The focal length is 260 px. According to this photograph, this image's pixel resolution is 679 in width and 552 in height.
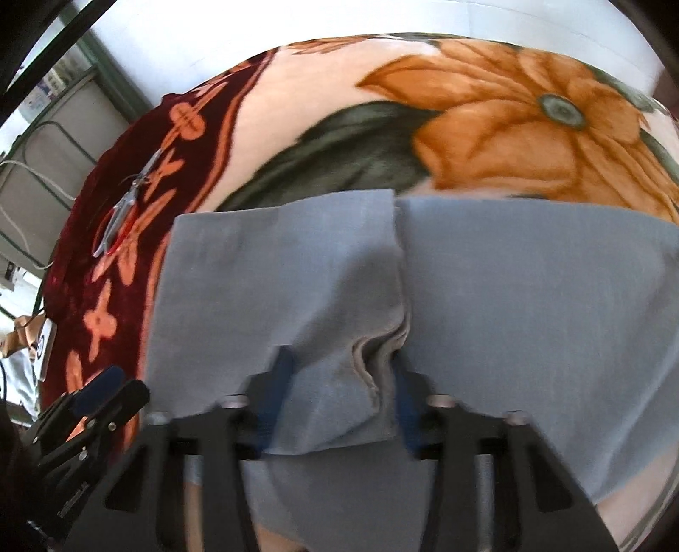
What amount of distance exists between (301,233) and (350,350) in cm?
7.4

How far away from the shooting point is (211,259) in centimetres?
15.8

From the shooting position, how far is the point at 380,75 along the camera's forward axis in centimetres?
24.9

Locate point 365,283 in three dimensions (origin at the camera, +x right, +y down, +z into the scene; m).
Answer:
(0.012, -0.001, 0.122)

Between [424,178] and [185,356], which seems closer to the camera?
[185,356]

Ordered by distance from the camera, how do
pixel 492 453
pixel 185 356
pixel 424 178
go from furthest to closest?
pixel 424 178
pixel 185 356
pixel 492 453

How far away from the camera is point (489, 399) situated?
0.098m

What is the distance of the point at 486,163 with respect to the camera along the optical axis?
0.562 ft

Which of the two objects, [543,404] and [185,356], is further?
[185,356]

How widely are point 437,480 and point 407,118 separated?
0.277 metres

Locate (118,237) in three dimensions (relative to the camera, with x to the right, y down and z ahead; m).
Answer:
(-0.318, -0.068, 0.271)

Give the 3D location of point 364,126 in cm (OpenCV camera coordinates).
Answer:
(2.5, -15.7, 22.4)

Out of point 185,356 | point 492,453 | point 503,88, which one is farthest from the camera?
point 503,88

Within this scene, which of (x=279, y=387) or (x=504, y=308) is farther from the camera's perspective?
(x=504, y=308)

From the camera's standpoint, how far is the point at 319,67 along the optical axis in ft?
0.913

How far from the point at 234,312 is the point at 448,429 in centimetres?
12.4

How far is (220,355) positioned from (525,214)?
0.198 meters

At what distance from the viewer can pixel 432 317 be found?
122 mm

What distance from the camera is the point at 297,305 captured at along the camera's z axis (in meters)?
0.132

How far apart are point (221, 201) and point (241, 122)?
0.490 feet

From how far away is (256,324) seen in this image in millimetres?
136

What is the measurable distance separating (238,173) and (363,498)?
28.9 centimetres

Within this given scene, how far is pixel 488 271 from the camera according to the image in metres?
0.123
